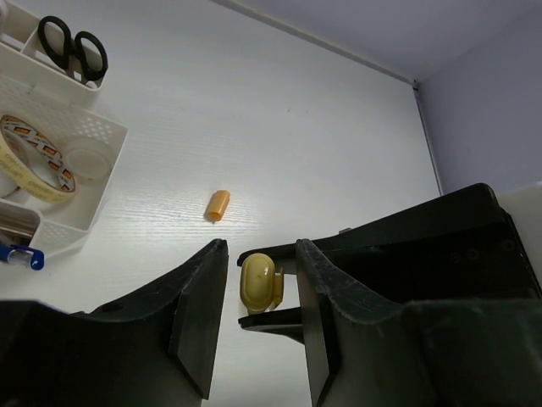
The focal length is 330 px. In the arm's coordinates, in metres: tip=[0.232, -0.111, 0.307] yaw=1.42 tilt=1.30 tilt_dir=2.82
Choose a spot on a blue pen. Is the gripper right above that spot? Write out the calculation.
Blue pen: pixel (25, 256)
Going straight down, the gripper lands at: (132, 300)
Gap right in the image ~ -0.098 m
Gap up in the image ~ 0.009 m
Image right, in the arm's axes = (cos(yaw), sin(yaw)) = (cos(1.42), sin(1.42)) = (0.150, 0.989)
Image up, in the arm's axes = (-sin(yaw), cos(yaw)) = (-0.989, 0.150)
Move = gap right * image right + gap up * image up = -0.098 * (0.150, 0.989) + 0.009 * (-0.989, 0.150) = (-0.024, -0.096) m
Goal = tip + move = (0.232, -0.111) + (-0.024, -0.096) = (0.208, -0.207) m
Distance to move = sqrt((-0.024)**2 + (-0.096)**2) = 0.099 m
Lined up (within 0.02 m)? 0.099 >= 0.02, so no
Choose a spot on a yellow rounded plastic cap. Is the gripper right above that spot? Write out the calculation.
Yellow rounded plastic cap: pixel (262, 286)
Going straight down, the gripper lands at: (132, 300)
Gap right in the image ~ -0.004 m
Gap up in the image ~ -0.020 m (as if seen from straight overhead; perspective puts the point's pixel above the landing spot)
Image right, in the arm's axes = (cos(yaw), sin(yaw)) = (cos(1.42), sin(1.42)) = (0.150, 0.989)
Image up, in the arm's axes = (-sin(yaw), cos(yaw)) = (-0.989, 0.150)
Move = gap right * image right + gap up * image up = -0.004 * (0.150, 0.989) + (-0.020) * (-0.989, 0.150) = (0.019, -0.007) m
Goal = tip + move = (0.232, -0.111) + (0.019, -0.007) = (0.251, -0.118) m
Distance to move = sqrt(0.019**2 + (-0.007)**2) = 0.02025 m
Lined up (within 0.02 m)? 0.02025 >= 0.02, so no
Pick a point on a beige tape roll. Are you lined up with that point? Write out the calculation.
Beige tape roll: pixel (12, 126)
Going straight down, the gripper lands at: (132, 300)
Gap right in the image ~ -0.148 m
Gap up in the image ~ 0.158 m
Image right, in the arm's axes = (cos(yaw), sin(yaw)) = (cos(1.42), sin(1.42)) = (0.150, 0.989)
Image up, in the arm's axes = (-sin(yaw), cos(yaw)) = (-0.989, 0.150)
Move = gap right * image right + gap up * image up = -0.148 * (0.150, 0.989) + 0.158 * (-0.989, 0.150) = (-0.178, -0.123) m
Goal = tip + move = (0.232, -0.111) + (-0.178, -0.123) = (0.054, -0.234) m
Distance to move = sqrt((-0.178)**2 + (-0.123)**2) = 0.216 m
Lined up (within 0.02 m)? 0.216 >= 0.02, so no
